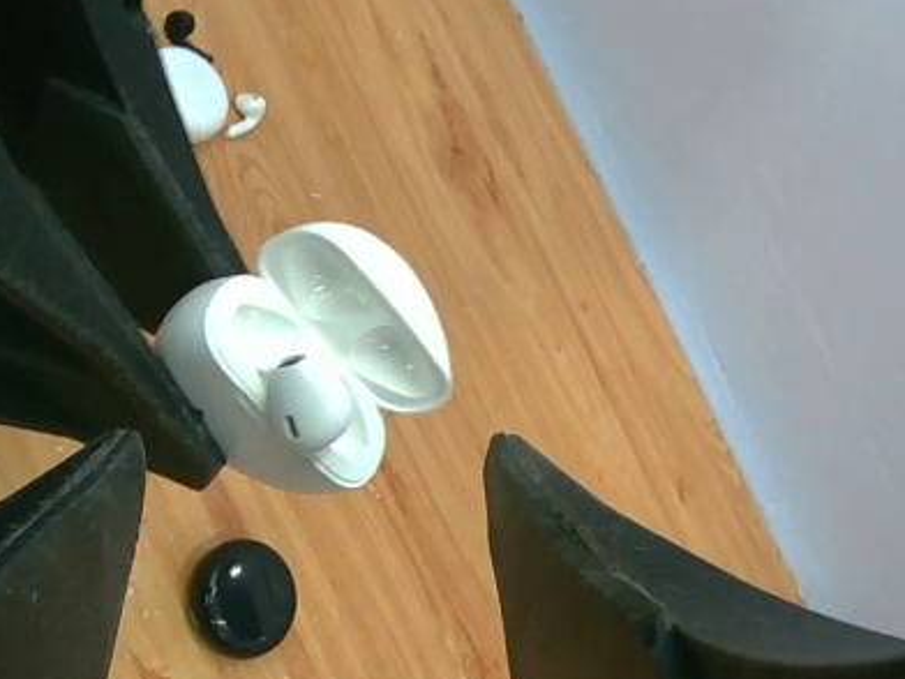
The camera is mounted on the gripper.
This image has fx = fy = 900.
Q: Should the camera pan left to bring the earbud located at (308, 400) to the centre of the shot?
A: yes
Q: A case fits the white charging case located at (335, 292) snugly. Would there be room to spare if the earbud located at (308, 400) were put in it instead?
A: yes
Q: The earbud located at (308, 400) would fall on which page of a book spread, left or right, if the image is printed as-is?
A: left
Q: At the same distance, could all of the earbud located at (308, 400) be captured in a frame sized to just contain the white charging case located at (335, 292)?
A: yes
